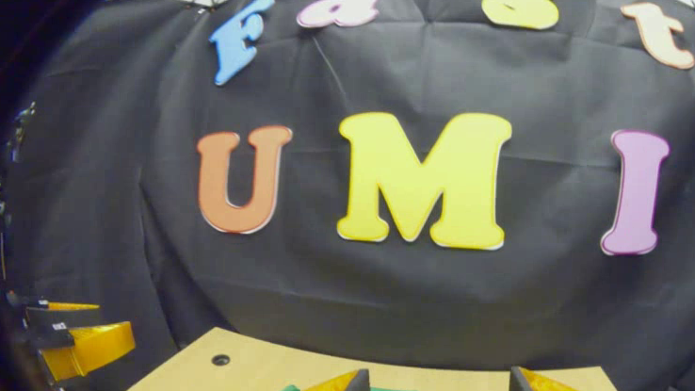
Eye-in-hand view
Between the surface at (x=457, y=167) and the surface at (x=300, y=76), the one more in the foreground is the surface at (x=457, y=167).
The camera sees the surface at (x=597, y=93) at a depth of 0.485 m.
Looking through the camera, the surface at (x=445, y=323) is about 0.576 m away.
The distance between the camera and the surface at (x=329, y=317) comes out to 0.666 m.
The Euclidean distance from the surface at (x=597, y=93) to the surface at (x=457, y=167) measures 0.403 m.
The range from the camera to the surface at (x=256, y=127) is 0.750 m.
